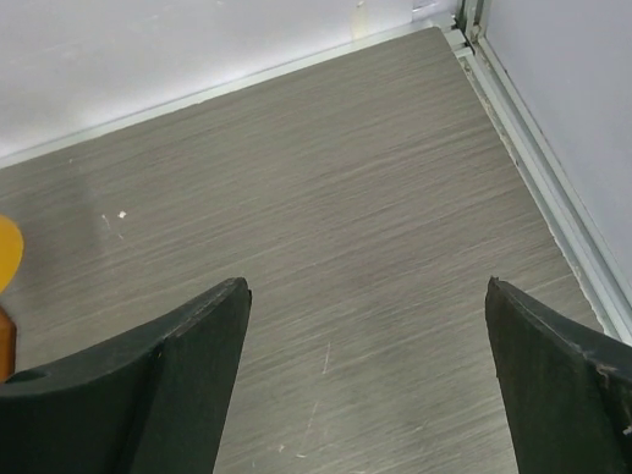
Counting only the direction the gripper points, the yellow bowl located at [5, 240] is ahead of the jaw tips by 0.14 m.
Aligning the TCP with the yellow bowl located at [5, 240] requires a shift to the left.
